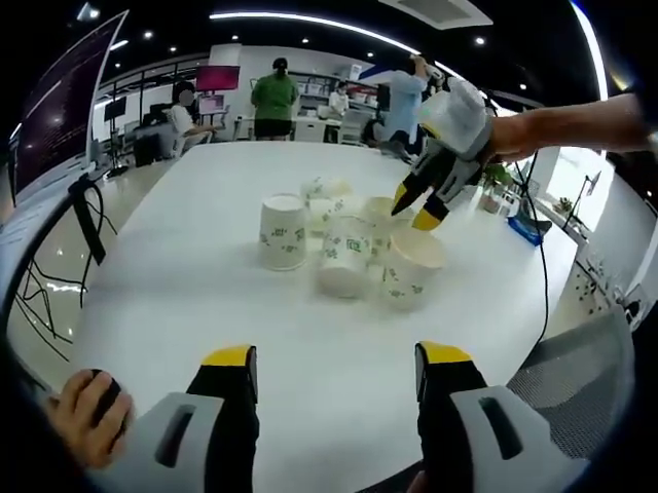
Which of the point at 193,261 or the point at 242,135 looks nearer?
the point at 193,261

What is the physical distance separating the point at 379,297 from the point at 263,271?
0.155 m

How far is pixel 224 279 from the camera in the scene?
0.250m

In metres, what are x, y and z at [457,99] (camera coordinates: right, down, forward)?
(0.118, -0.143, 0.149)

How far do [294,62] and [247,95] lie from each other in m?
1.254

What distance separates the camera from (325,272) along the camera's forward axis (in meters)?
0.241

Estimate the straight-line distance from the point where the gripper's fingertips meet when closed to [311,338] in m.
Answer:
0.099

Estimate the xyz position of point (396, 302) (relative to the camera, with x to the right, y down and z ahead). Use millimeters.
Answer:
(73, 64, 246)

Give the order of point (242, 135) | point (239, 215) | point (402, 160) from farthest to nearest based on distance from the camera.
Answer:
point (242, 135), point (402, 160), point (239, 215)

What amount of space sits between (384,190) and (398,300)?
17.25 inches

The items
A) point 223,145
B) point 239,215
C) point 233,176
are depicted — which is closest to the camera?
point 239,215

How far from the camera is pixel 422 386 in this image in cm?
7.4

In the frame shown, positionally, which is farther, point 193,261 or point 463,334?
point 193,261

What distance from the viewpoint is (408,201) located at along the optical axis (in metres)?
0.301

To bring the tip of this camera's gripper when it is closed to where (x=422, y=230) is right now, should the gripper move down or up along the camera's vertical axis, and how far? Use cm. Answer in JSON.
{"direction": "up", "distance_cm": 7.2}

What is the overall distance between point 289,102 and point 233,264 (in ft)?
7.491

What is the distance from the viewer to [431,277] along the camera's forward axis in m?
0.213

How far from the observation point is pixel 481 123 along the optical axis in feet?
0.528

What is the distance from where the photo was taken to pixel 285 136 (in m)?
2.155

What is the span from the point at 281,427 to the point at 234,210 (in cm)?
37.4

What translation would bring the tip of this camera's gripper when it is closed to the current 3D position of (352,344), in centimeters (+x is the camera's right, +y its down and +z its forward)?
(2.1, 5.0, 8.8)

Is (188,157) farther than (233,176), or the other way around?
(188,157)

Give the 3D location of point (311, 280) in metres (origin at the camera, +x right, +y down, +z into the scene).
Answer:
(-0.030, 0.042, 0.278)

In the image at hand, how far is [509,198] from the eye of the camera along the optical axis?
677 millimetres

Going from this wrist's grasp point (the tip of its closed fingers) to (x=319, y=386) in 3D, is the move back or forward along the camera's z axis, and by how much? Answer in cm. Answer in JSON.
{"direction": "forward", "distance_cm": 4.5}

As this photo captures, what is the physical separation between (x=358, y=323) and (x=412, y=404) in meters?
0.111

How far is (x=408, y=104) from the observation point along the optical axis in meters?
1.210
